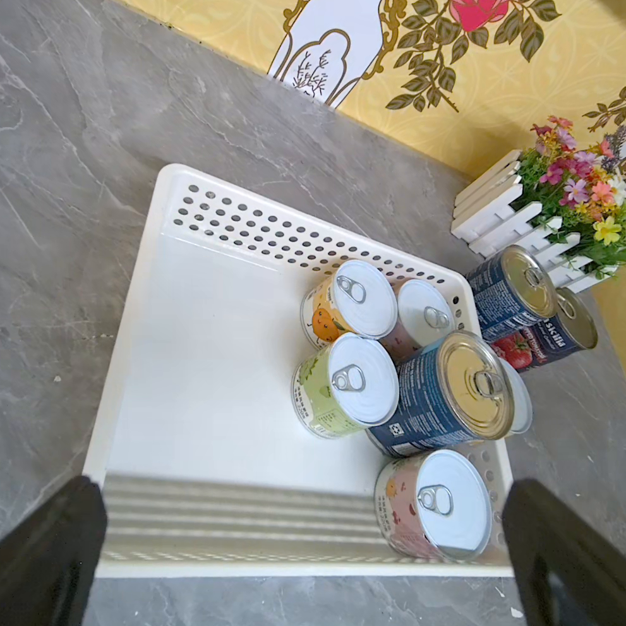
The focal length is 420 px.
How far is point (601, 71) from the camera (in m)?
0.626
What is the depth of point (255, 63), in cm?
61.0
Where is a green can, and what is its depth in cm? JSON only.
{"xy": [346, 382], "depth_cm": 35.3}
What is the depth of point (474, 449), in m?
0.388
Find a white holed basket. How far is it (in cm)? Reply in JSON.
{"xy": [232, 496], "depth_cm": 32.8}
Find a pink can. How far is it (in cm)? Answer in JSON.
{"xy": [430, 490], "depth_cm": 34.1}
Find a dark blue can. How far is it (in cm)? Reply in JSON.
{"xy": [510, 282], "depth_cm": 45.9}
